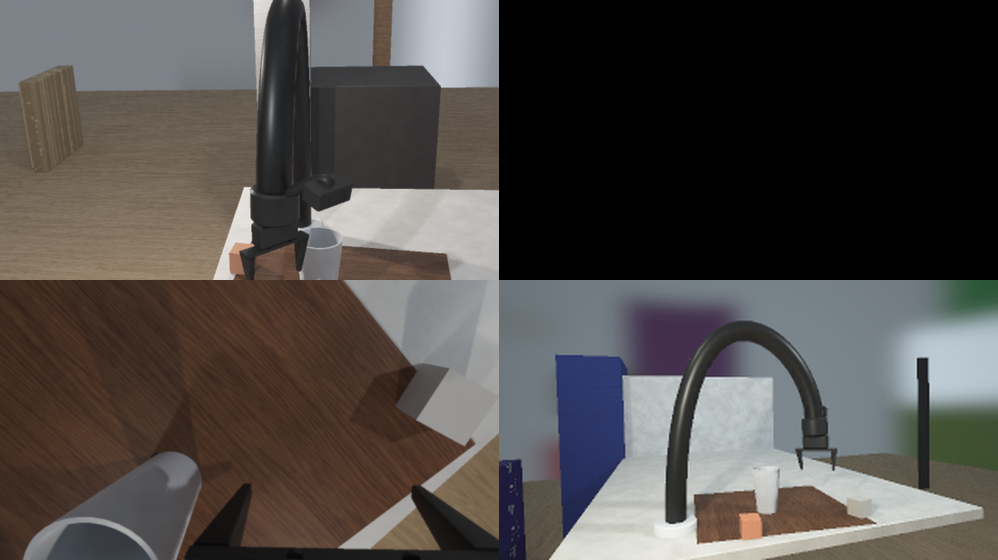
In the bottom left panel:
**Is it the cup at (107, 556) or the cube at (446, 401) that's closer to the gripper fingers?
(A) the cup
(B) the cube**
(B)

